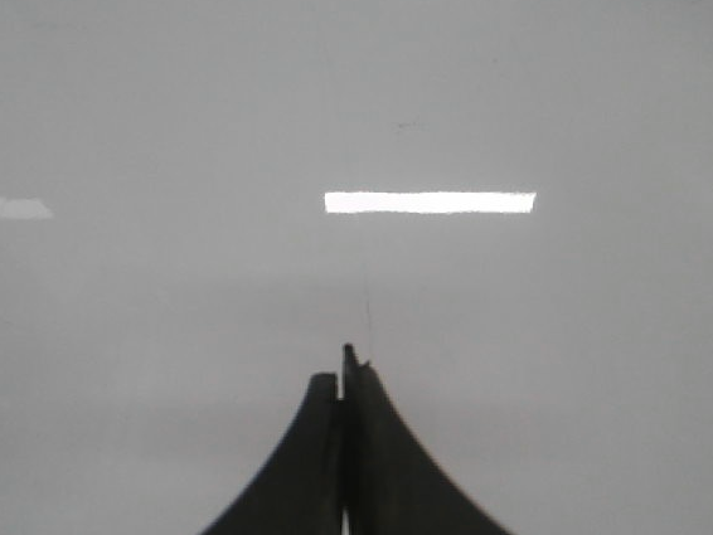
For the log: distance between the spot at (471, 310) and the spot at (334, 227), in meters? 0.082m
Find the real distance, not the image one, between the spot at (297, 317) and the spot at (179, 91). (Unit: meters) 0.133m
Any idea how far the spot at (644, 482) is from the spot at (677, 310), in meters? 0.087m
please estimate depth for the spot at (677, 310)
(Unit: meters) 0.315m
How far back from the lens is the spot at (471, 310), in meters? 0.318m
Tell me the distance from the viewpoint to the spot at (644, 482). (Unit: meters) 0.318m
